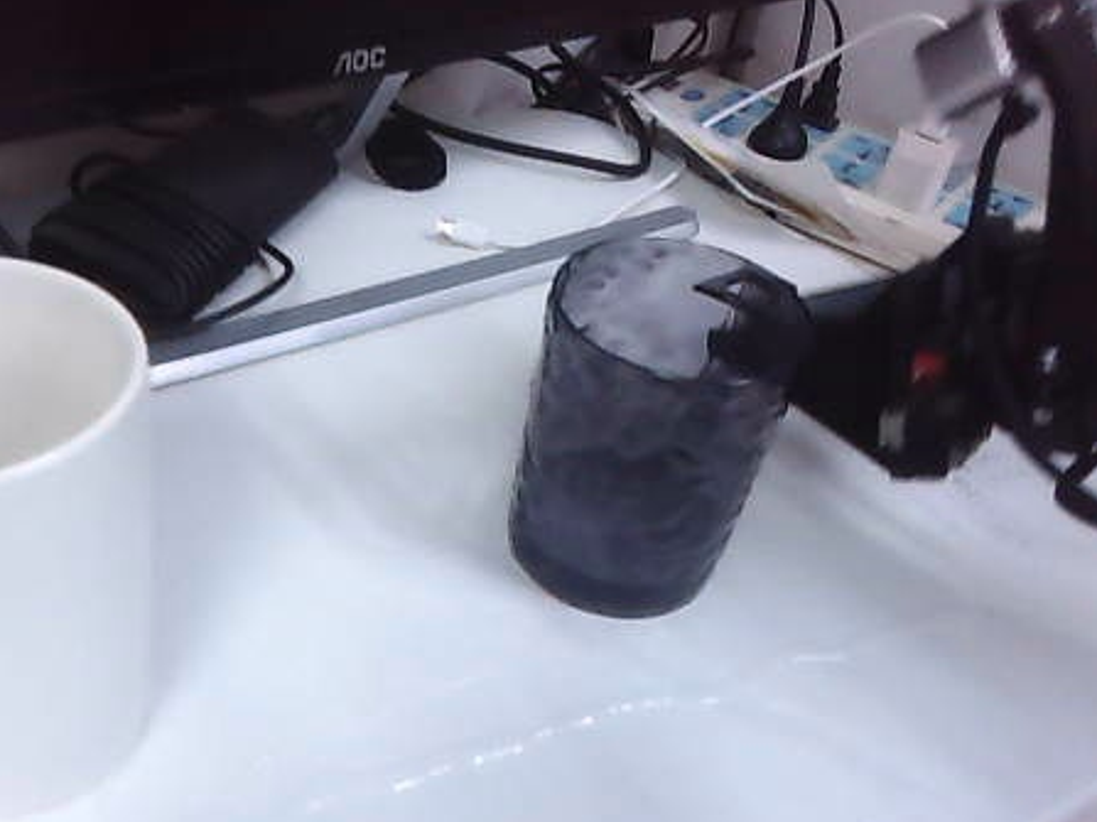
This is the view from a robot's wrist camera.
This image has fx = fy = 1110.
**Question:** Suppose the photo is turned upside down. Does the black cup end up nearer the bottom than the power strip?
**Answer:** No

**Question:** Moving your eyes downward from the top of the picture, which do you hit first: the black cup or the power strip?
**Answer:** The power strip

